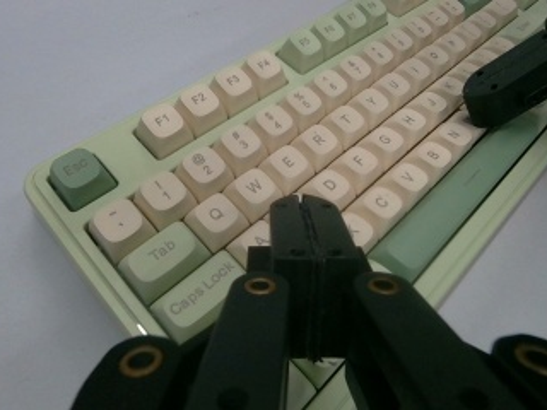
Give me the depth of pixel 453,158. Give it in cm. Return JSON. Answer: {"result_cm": 16.6}
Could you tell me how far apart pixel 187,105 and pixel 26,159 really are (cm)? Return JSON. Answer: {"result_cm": 9.2}
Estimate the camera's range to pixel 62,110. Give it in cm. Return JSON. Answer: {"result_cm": 19.9}
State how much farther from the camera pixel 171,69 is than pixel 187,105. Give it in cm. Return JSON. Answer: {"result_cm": 7.1}
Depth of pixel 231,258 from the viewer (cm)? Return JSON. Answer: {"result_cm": 12.9}
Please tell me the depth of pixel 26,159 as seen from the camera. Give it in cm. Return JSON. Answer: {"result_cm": 17.9}
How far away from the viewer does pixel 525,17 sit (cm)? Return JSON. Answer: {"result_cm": 23.5}
